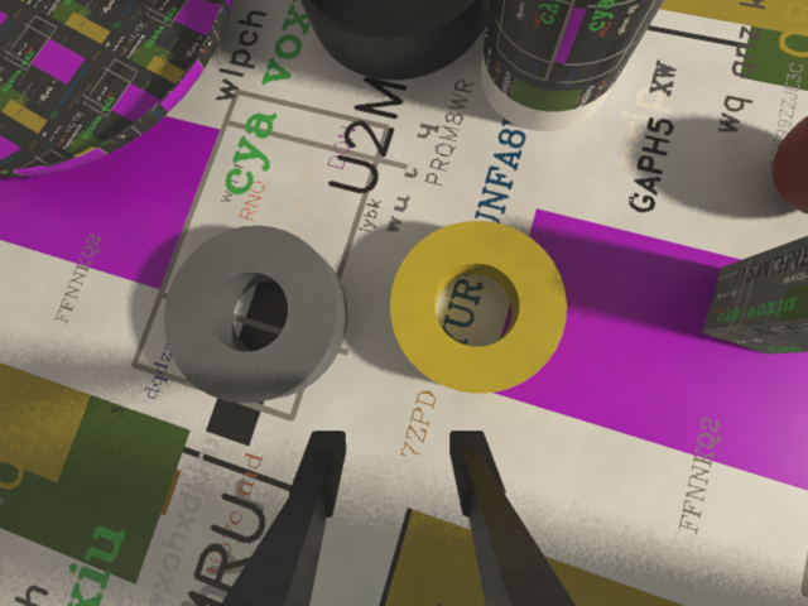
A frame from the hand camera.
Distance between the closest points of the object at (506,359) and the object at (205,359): 2.1 cm
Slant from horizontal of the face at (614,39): 90 deg
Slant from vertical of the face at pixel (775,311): 0 deg
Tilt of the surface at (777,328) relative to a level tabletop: 90 deg
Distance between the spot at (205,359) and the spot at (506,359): 11.7 cm
